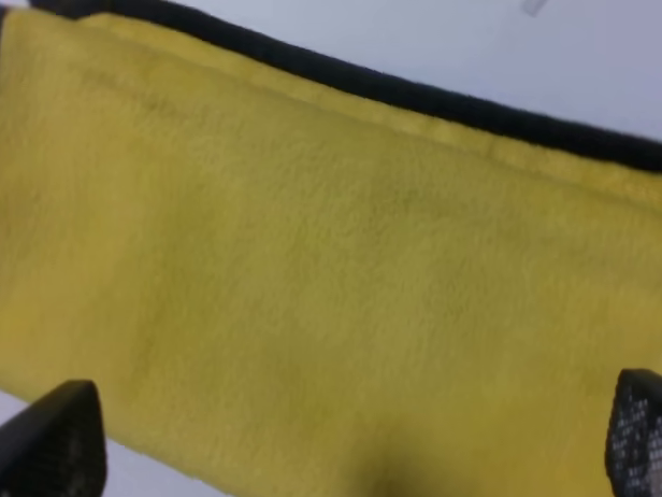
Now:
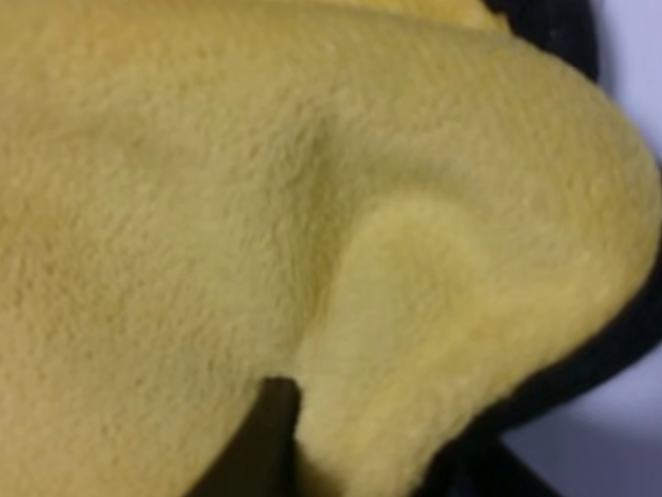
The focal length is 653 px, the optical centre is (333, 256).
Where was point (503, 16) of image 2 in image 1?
out of view
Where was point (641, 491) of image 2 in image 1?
out of view
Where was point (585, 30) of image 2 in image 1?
out of view
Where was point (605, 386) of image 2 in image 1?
out of view
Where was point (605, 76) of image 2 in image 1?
out of view
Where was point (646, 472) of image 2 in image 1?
out of view
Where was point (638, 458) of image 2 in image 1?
out of view
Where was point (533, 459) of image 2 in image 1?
out of view
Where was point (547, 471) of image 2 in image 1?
out of view
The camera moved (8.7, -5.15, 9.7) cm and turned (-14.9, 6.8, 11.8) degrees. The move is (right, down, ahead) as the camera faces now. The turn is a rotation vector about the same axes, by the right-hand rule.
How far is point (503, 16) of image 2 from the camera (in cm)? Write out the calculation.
In image 1: out of view, so can't triangulate
Depth ≈ 10.5 cm
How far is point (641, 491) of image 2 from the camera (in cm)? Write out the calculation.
In image 1: out of view, so can't triangulate
Depth ≈ 12.6 cm
